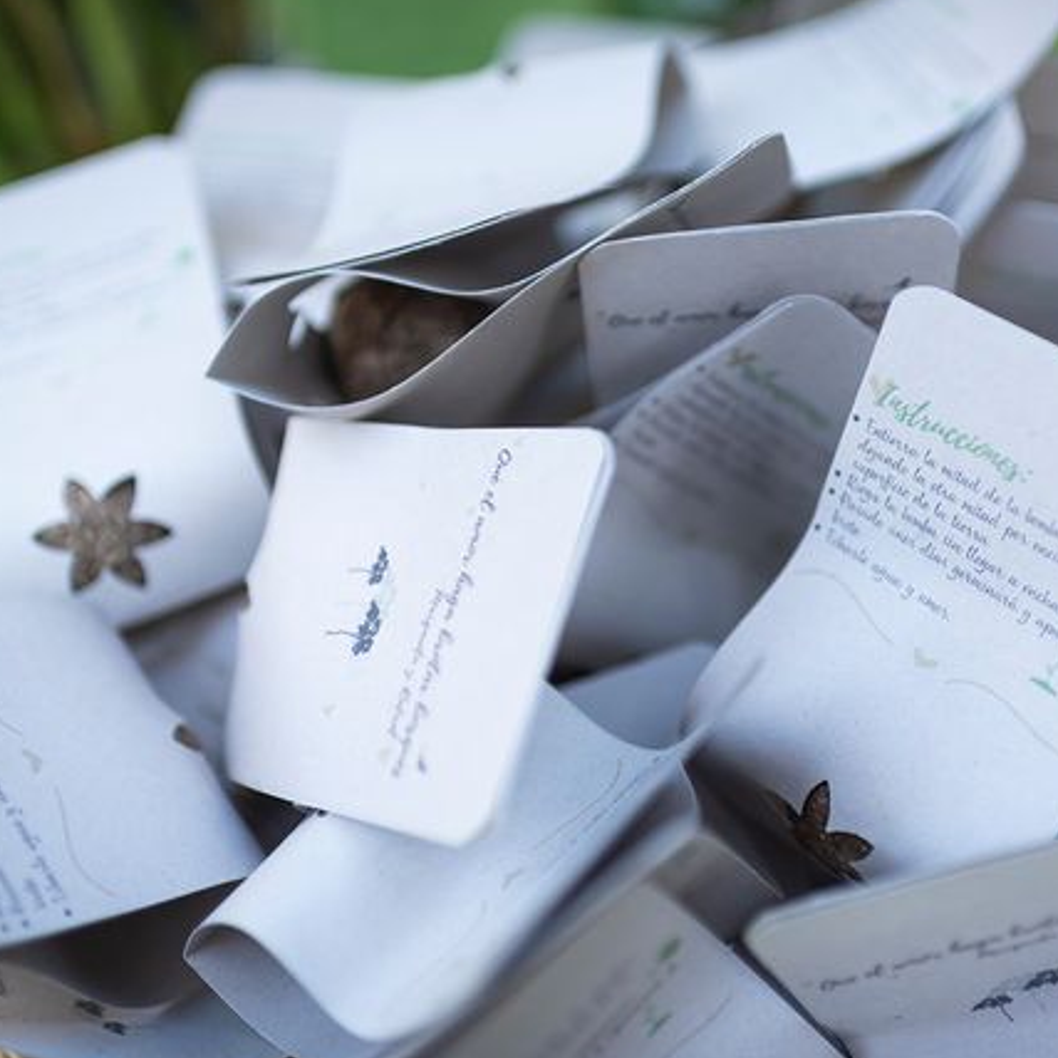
### How much distance separates the camera from the brown wooden star ornament @ (102, 533) (cm)?
44.8 centimeters

### Teleop here, how wide is the brown wooden star ornament @ (102, 533) so I can set the jaws (cm)?
2.4 centimeters

### Measure the straight-line distance from the seed paper card @ (970, 595) to the brown wooden star ornament @ (102, 533). Measure in cm.
16.5 centimeters

